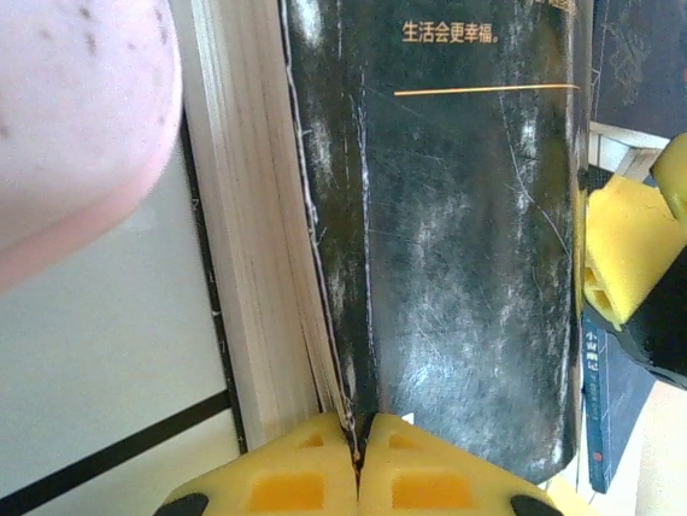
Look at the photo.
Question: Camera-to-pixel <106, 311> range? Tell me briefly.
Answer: It's about 7.1 cm away.

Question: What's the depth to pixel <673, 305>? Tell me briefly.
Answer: Around 18.4 cm.

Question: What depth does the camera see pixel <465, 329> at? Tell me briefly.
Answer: 10.4 cm from the camera.

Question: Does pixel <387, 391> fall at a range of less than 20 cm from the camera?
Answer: yes

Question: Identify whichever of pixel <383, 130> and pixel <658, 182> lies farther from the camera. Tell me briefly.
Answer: The more distant is pixel <658, 182>.

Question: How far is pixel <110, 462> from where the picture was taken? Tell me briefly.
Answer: Estimated at 7.4 cm.

